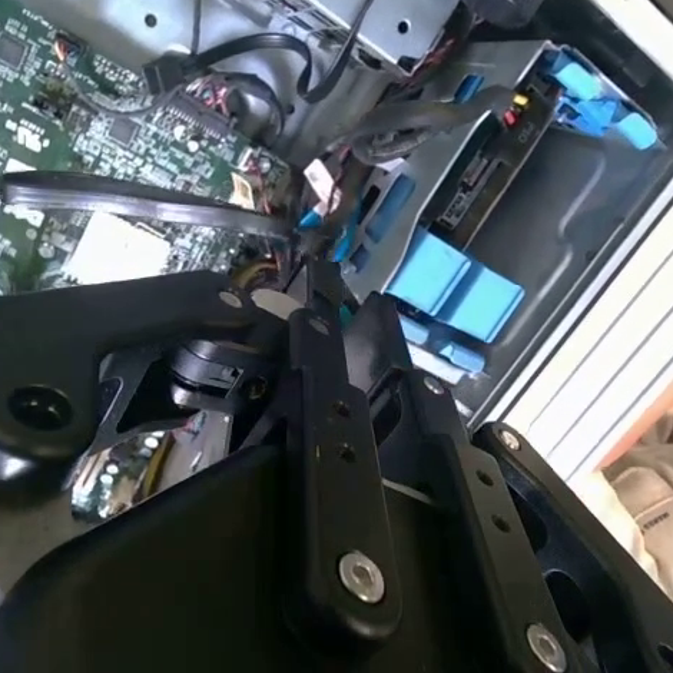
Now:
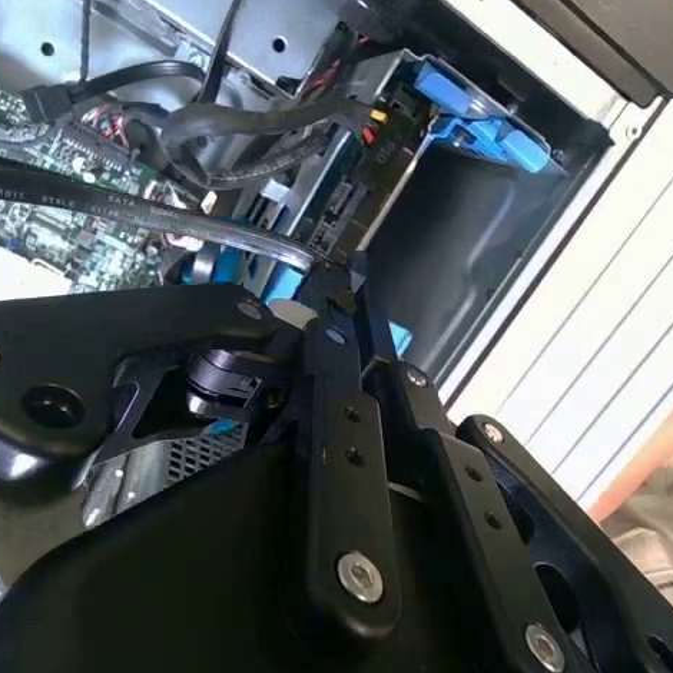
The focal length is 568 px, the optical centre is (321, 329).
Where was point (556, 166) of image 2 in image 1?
[658, 142]
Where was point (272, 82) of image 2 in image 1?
[394, 61]
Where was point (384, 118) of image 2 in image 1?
[526, 102]
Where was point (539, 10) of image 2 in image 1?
[671, 8]
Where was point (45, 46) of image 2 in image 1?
[148, 18]
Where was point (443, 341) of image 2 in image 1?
[543, 295]
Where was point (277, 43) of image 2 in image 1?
[401, 25]
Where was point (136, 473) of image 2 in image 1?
hidden
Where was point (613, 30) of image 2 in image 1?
out of view
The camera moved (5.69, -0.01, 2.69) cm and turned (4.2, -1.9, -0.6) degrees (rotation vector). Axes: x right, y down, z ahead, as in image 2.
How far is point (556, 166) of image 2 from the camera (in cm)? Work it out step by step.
Same point in image 1: (658, 142)
Lens distortion: small
Corrected for the turn = (658, 142) rotated by (-4.2, 1.9, 0.6) degrees = (678, 187)
Shift in x = 678 - 556 = 122 px
Pixels from centre = 678 - 321 = 357 px
Depth = (focal length * move right - pixels from centre * move ahead) / shift = (568 * 5.69 - 357 * 2.69) / 122 = (3231.92 - 960.33) / 122 = 2271.59 / 122 = 18.6 cm
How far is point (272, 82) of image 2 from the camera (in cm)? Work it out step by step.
Same point in image 1: (394, 61)
Lens distortion: small
Corrected for the turn = (394, 61) rotated by (-4.2, 1.9, 0.6) degrees = (413, 110)
Shift in x = 413 - 272 = 141 px
Pixels from centre = 413 - 321 = 92 px
Depth = (focal length * move right - pixels from centre * move ahead) / shift = (568 * 5.69 - 92 * 2.69) / 141 = (3231.92 - 247.48) / 141 = 2984.44 / 141 = 21.2 cm
